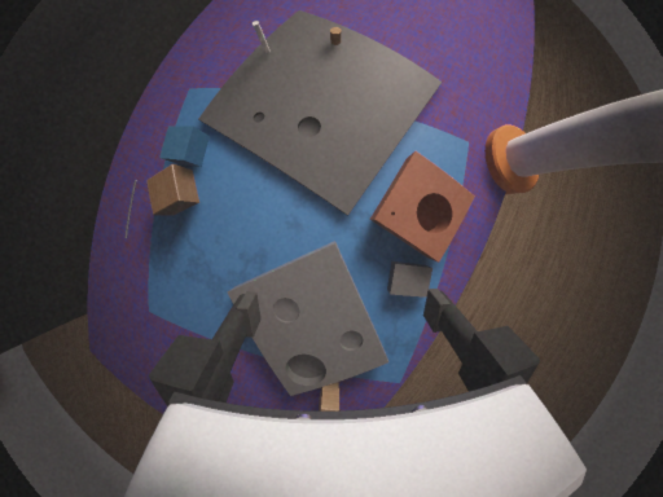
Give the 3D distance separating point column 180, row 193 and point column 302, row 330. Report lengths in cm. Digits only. 19.6
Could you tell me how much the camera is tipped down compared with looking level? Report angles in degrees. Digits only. 83
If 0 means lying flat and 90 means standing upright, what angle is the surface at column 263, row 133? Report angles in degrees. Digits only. 0
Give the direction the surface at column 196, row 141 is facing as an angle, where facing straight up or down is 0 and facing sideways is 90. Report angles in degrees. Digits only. 89
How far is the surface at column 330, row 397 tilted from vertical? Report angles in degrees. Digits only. 0
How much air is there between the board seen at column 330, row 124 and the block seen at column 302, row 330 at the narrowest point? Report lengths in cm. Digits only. 3.0
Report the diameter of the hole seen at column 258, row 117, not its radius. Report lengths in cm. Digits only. 1.4
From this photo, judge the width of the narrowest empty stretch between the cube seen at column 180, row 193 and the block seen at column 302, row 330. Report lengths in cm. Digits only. 10.9
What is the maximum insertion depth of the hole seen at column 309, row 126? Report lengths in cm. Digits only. 0.7
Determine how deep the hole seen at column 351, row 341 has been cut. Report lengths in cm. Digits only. 0.6
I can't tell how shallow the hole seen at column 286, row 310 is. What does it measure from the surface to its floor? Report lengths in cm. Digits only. 0.4
